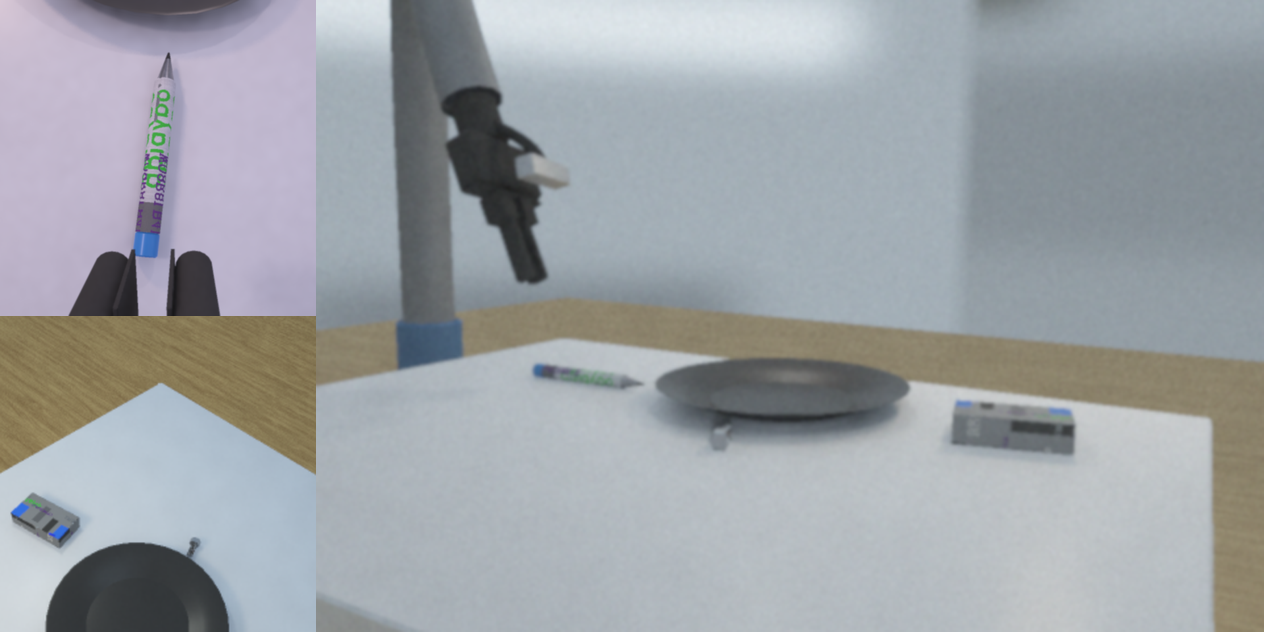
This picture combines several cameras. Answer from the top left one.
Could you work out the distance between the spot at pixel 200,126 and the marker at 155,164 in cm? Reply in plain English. The actual distance between the spot at pixel 200,126 and the marker at 155,164 is close to 5.1 cm.
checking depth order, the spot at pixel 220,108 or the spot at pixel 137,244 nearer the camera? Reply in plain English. Between the spot at pixel 220,108 and the spot at pixel 137,244, the lens is nearest to the spot at pixel 137,244.
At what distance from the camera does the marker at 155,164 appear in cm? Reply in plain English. From the lens, the marker at 155,164 is about 20.7 cm away.
